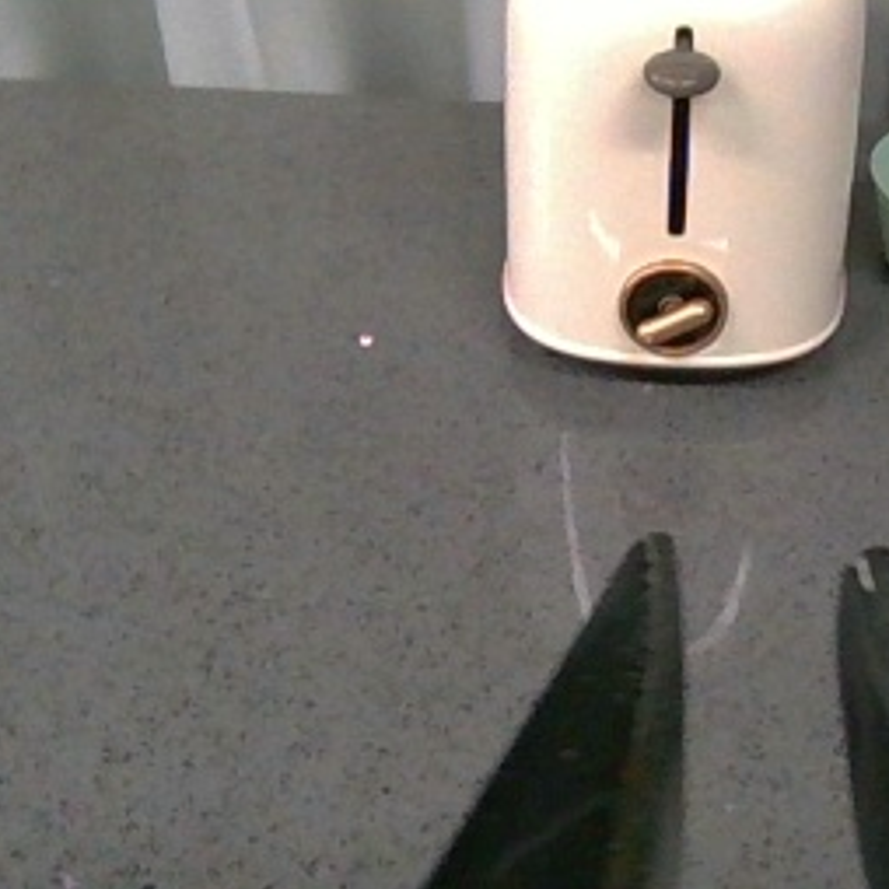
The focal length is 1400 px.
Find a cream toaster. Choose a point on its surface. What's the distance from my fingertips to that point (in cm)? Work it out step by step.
Where the fingertips would meet: at (747, 590), depth ≈ 10.2 cm
Cream toaster: at (684, 64), depth ≈ 44.2 cm
Ahead = object depth - fingertip depth = 44.2 - 10.2 = 34.0 cm
Right of the fingertips ≈ 1.0 cm
Down from the fingertips ≈ -9.5 cm
Total distance = √(ahead² + right² + down²) = √(34.0² + 1.0² + (-9.5)²) = 35.3 cm
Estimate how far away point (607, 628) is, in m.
0.086
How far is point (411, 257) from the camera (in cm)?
62.5
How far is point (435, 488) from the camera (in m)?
0.488
